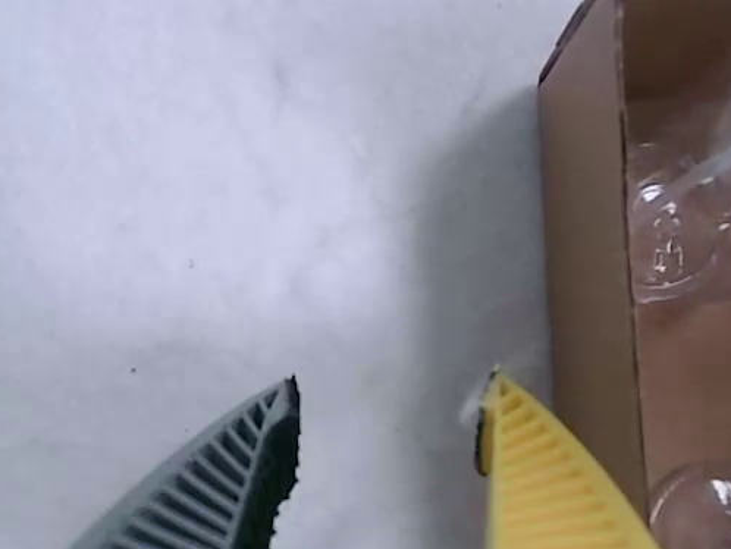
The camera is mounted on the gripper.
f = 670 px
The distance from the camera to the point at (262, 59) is 6.7 inches.
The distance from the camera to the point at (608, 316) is 5.0 inches.
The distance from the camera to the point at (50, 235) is 6.4 inches.
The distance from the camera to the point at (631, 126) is 6.8 inches.
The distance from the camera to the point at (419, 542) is 6.5 inches.
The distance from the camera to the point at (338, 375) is 6.5 inches.
